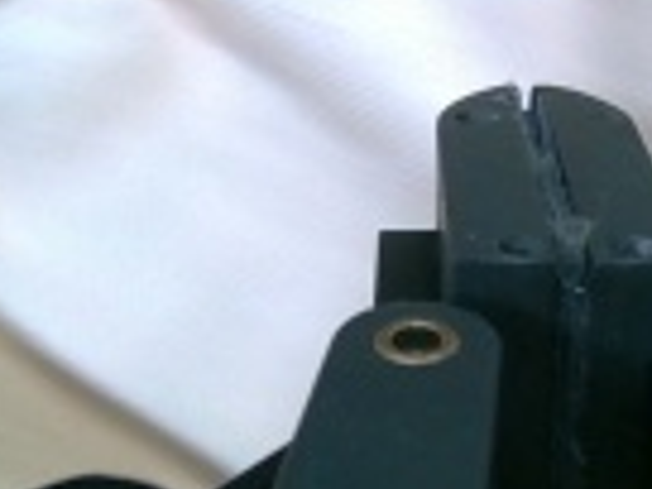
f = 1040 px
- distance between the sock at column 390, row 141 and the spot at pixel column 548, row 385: 0.080 metres
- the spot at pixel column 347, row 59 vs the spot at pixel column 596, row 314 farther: the spot at pixel column 347, row 59
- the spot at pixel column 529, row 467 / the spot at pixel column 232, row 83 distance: 0.104 metres
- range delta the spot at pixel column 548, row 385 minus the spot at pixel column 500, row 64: -0.074 metres
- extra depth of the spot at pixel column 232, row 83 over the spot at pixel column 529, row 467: 0.089 metres
